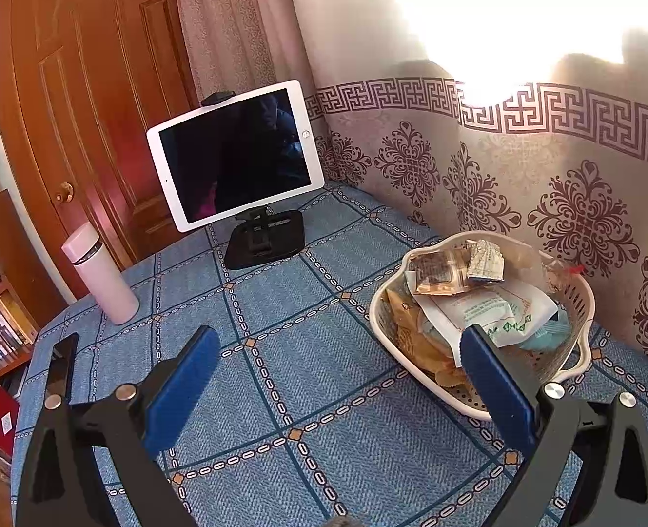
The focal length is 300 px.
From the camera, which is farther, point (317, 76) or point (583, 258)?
point (317, 76)

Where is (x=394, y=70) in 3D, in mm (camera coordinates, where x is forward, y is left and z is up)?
(361, -101, 279)

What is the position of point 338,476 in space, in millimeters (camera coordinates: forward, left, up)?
(194, -9, -169)

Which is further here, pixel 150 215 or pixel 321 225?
pixel 150 215

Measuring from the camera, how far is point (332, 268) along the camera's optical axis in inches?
16.12

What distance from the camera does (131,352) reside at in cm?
35.1

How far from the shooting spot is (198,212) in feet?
1.380

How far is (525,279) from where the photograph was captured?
6.71 inches

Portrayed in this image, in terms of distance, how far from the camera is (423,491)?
16.6cm

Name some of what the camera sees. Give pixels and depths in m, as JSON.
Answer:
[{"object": "blue tablecloth", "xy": [331, 436], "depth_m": 0.225}]

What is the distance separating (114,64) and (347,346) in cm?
106.3

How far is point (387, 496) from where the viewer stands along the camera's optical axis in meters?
0.172

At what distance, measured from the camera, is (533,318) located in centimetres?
15.2

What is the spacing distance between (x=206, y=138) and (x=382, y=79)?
0.275 metres

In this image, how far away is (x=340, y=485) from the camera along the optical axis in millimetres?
188

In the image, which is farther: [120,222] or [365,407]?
[120,222]

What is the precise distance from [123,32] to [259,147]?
32.70 inches

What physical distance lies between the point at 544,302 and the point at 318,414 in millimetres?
204
